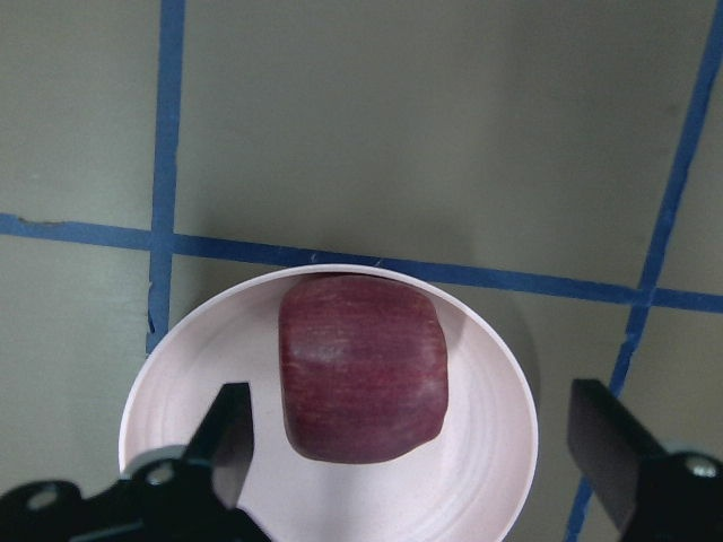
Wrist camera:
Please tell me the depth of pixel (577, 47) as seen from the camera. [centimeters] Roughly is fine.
23 centimeters

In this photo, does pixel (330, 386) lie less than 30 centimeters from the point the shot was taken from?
Yes

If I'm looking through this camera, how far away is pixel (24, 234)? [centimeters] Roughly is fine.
24 centimeters

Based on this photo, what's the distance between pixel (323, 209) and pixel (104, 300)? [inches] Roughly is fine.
4 inches

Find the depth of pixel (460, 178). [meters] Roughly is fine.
0.25 meters

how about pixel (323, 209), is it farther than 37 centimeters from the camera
No

